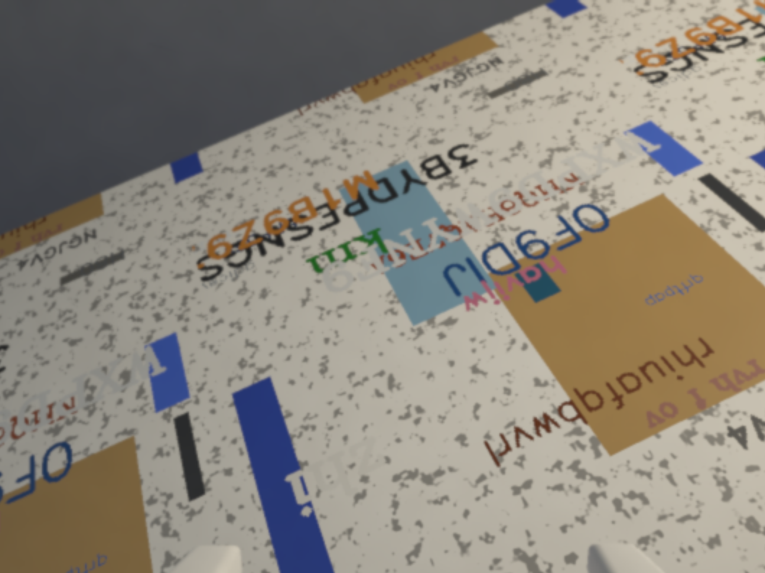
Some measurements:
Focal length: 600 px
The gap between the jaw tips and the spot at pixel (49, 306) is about 11.0 inches.
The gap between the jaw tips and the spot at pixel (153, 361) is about 8.0 inches.
